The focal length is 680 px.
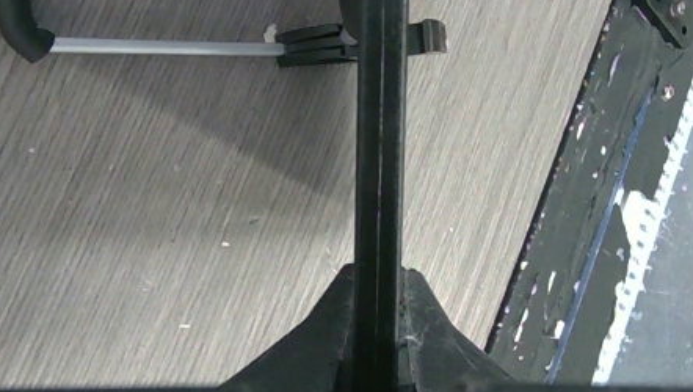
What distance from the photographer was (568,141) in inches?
15.43

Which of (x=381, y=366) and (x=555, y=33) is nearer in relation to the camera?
(x=381, y=366)

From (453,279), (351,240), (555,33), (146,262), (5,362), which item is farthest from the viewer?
(555,33)

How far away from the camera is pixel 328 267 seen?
300mm

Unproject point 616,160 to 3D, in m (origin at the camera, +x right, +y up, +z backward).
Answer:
(0.174, 0.023, -0.425)

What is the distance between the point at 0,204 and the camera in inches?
8.71

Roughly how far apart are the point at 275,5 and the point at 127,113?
7.3 centimetres

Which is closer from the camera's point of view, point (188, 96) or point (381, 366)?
point (381, 366)

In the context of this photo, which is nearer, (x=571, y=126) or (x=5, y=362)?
(x=5, y=362)

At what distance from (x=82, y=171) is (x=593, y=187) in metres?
0.302

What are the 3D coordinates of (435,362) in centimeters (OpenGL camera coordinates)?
(1.2, -2.2, -8.8)

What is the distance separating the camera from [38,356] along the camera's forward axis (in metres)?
0.234

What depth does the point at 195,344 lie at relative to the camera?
0.267m

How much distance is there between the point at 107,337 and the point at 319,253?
0.093 meters

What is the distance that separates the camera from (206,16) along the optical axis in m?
0.253

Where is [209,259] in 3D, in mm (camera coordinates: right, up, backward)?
(-53, -25, -266)

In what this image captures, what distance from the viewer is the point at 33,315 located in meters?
0.231

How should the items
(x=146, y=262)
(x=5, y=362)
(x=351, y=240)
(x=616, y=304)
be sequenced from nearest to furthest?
(x=5, y=362), (x=146, y=262), (x=351, y=240), (x=616, y=304)

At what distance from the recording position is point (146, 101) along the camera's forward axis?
0.244 metres

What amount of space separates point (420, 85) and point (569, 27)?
0.120m

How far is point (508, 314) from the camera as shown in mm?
380

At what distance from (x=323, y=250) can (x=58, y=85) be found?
0.413ft

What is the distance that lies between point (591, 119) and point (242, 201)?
0.236m
